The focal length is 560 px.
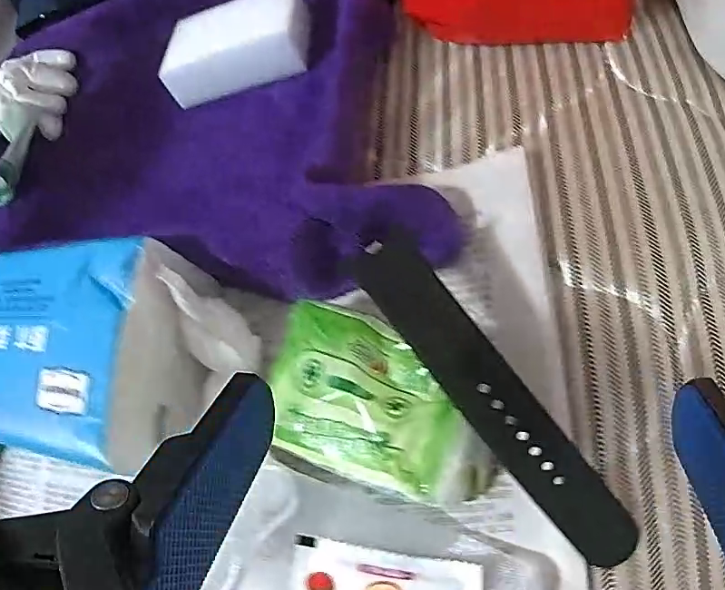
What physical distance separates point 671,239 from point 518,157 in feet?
0.228

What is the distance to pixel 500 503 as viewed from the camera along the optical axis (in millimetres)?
173

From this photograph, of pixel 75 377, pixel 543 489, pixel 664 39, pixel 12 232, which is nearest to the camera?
pixel 543 489

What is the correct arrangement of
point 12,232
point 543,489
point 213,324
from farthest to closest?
1. point 12,232
2. point 213,324
3. point 543,489

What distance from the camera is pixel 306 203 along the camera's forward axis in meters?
0.198

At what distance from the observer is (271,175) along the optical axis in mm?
255

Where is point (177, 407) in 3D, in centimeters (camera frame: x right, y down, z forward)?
(-7.3, 4.4, 20.7)

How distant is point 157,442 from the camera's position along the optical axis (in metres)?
0.193

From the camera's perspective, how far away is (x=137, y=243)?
7.75 inches

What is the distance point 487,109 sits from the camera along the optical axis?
0.240m

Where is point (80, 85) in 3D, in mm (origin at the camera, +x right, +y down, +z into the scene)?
(-217, -144, 358)

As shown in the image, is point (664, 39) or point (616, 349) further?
point (664, 39)

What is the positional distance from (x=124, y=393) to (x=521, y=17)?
229 mm

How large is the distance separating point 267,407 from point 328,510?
9.5cm

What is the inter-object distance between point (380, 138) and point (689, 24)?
16.0cm

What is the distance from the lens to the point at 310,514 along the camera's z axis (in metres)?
0.194

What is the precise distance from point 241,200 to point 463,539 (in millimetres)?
175

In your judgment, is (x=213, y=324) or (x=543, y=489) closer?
(x=543, y=489)

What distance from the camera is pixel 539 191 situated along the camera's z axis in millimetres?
215

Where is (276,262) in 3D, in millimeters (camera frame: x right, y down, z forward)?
(-33, -12, 211)

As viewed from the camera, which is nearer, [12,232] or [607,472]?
[607,472]

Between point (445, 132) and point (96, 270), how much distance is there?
0.160 metres

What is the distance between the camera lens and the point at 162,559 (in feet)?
0.237
